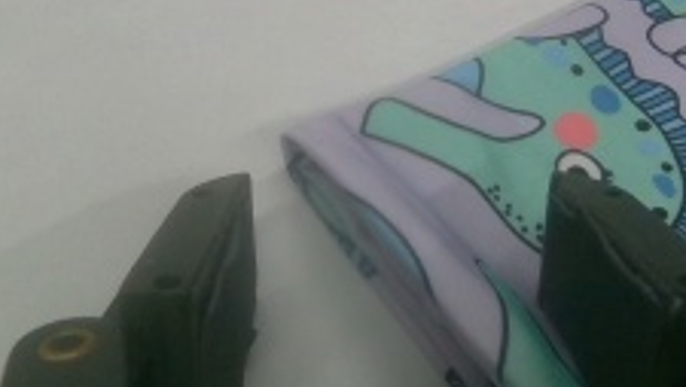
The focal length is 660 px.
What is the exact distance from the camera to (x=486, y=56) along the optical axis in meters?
0.12

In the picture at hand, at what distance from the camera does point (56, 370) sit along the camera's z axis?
0.06 m

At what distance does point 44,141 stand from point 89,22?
0.03 metres

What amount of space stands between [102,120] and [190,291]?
2.36 inches

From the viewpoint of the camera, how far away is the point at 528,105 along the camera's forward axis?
11.2 centimetres

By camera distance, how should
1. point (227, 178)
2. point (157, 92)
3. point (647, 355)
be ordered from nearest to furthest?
point (647, 355) → point (227, 178) → point (157, 92)

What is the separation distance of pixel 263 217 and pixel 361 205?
0.080 ft

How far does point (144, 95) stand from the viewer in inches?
4.74

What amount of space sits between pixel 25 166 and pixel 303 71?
0.05m

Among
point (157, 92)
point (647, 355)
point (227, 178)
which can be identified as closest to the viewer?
point (647, 355)

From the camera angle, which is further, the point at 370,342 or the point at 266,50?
the point at 266,50

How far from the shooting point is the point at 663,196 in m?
0.10

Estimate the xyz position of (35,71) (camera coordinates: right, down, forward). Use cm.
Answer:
(-5.6, -2.2, 11.8)

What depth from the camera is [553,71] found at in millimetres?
117

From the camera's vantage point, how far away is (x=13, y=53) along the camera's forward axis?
0.391 feet

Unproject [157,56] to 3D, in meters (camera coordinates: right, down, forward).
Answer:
(-0.036, -0.026, 0.125)

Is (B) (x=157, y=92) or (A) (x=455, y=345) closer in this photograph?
(A) (x=455, y=345)

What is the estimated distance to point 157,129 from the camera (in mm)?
118

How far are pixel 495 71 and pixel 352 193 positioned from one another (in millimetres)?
40

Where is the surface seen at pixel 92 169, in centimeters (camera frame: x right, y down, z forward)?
(-4.3, -0.4, 11.2)

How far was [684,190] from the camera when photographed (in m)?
0.11

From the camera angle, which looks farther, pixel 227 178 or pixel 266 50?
pixel 266 50

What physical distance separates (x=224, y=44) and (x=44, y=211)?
0.05m
